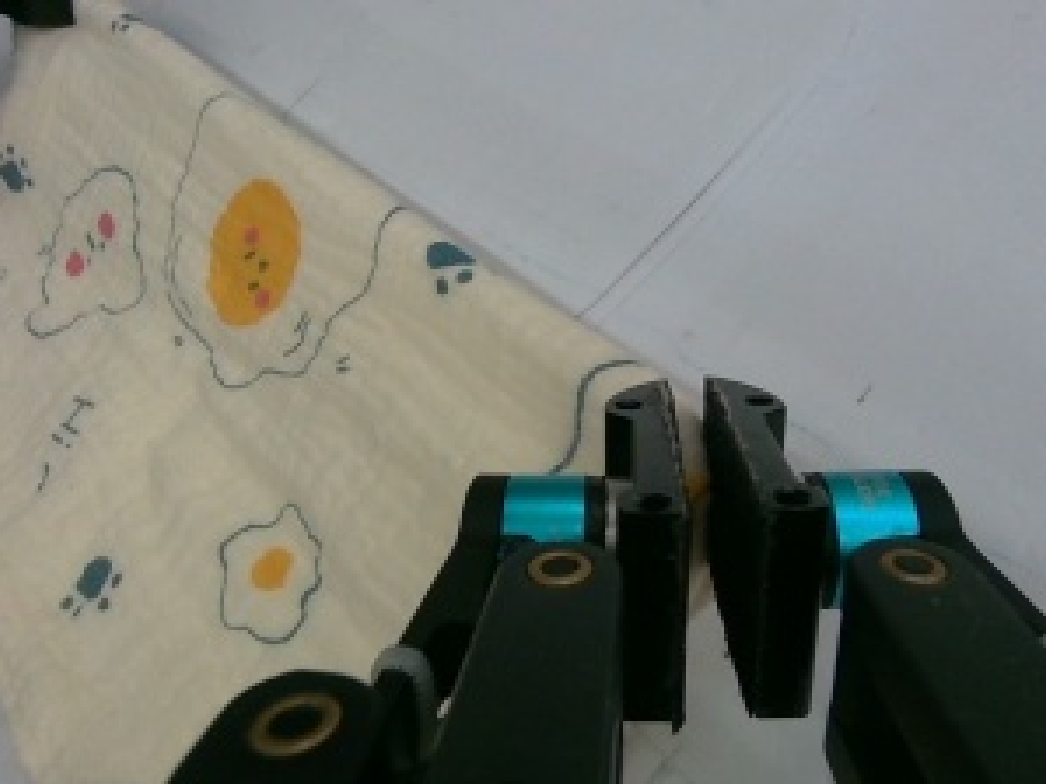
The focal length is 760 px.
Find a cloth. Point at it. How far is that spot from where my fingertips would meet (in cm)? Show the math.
Where the fingertips would meet: pixel (667, 463), depth ≈ 11.2 cm
Cloth: pixel (208, 372), depth ≈ 19.9 cm
Ahead = object depth - fingertip depth = 19.9 - 11.2 = 8.7 cm
Right of the fingertips ≈ -11.4 cm
Down from the fingertips ≈ -1.9 cm
Straight-line distance = sqrt(ahead^2 + right^2 + down^2) = sqrt(8.7^2 + (-11.4)^2 + (-1.9)^2) = 14.5 cm
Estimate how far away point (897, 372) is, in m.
0.14
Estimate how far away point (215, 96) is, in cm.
22.2
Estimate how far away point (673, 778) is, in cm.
12.1
